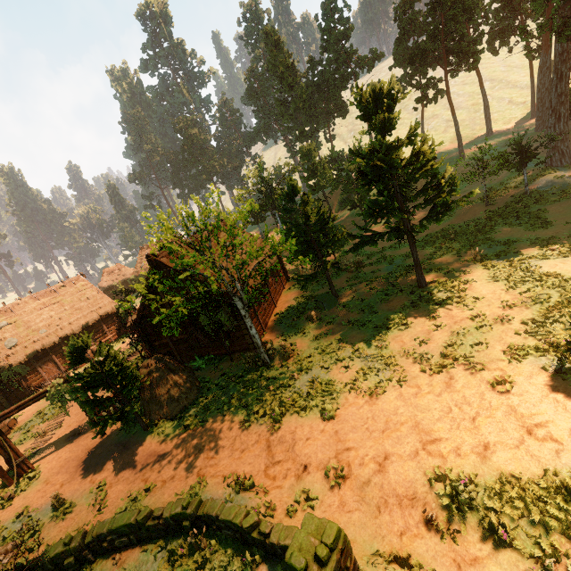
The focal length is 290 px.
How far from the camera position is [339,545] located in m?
6.20

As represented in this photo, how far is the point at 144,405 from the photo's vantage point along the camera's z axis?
15969 mm

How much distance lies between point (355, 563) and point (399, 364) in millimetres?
8015

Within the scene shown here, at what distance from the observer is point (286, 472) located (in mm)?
10867

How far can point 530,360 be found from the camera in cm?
1061

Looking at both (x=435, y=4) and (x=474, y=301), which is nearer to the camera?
(x=474, y=301)

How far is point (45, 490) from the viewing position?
1374 cm

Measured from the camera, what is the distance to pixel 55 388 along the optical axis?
15703 millimetres

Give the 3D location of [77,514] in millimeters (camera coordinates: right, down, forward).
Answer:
(-8608, 9456, 11797)

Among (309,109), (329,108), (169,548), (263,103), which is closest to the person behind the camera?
(169,548)

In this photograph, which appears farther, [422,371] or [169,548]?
[422,371]

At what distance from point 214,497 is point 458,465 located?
27.6 ft

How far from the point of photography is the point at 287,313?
72.9ft

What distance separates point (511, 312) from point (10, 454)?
25.5m

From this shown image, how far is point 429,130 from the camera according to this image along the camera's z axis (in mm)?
63406

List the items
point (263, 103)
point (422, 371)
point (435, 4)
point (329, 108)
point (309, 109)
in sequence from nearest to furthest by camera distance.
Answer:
point (422, 371)
point (435, 4)
point (329, 108)
point (309, 109)
point (263, 103)

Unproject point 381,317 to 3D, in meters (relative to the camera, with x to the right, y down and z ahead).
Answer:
(5.67, 1.87, 16.88)

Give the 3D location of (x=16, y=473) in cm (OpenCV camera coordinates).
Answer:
(-1416, 989, 1503)

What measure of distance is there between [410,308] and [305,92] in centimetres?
6012

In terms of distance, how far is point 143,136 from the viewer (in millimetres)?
70875

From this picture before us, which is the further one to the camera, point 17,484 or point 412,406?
point 17,484

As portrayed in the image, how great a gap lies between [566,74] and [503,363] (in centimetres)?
3006

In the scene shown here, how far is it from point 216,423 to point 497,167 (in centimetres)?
2864
